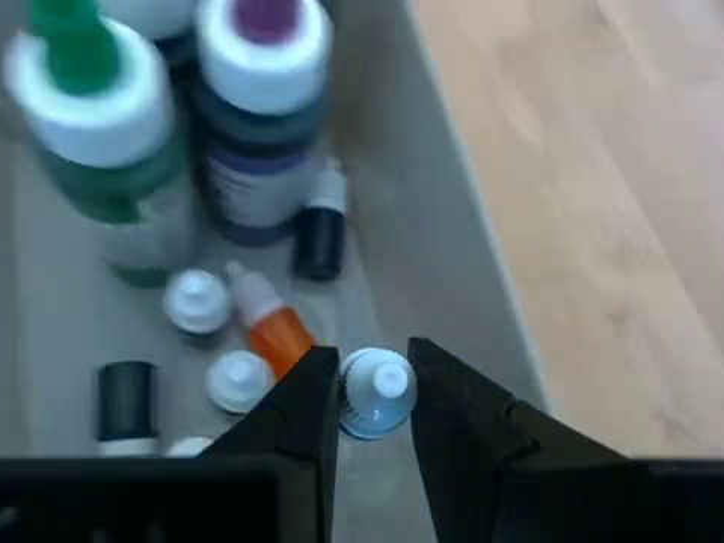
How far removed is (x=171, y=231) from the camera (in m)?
0.138

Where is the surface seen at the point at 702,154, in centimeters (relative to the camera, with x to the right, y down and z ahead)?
(17.8, -6.2, 27.0)

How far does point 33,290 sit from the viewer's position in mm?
163

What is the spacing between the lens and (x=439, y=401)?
0.081 m

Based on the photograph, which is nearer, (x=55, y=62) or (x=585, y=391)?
(x=55, y=62)

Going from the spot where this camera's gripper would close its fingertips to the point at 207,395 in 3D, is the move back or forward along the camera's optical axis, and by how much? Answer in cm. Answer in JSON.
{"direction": "forward", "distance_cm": 5.7}

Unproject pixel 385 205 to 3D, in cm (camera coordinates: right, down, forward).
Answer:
(0.8, -2.3, 17.4)

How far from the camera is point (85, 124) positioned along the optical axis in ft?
0.289

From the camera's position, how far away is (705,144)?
27.3 centimetres

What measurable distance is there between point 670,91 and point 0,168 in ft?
1.062

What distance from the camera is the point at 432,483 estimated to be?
0.282 ft

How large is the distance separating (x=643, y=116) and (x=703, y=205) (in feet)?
0.181

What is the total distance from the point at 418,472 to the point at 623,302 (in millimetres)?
123

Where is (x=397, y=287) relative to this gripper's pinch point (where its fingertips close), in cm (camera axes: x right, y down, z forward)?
(1.0, -1.4, 6.5)

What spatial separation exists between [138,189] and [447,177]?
0.268 feet

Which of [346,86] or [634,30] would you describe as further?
[634,30]

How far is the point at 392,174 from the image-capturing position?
0.166m

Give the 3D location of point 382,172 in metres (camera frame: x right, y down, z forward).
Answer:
(0.007, -0.035, 0.172)

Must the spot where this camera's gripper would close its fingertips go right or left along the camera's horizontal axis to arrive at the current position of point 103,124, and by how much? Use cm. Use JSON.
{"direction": "left", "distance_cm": 5.1}

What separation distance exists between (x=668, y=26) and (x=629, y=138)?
0.305 feet

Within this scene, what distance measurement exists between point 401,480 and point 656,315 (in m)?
0.141

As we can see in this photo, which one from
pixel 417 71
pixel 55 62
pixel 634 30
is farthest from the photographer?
pixel 634 30

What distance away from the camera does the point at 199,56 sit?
0.360ft

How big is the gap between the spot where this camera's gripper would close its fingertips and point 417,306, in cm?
5.8

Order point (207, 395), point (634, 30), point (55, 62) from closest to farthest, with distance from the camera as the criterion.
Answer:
point (55, 62) < point (207, 395) < point (634, 30)

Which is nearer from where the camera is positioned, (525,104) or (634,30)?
(525,104)

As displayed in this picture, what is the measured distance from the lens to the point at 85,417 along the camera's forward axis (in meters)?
0.153
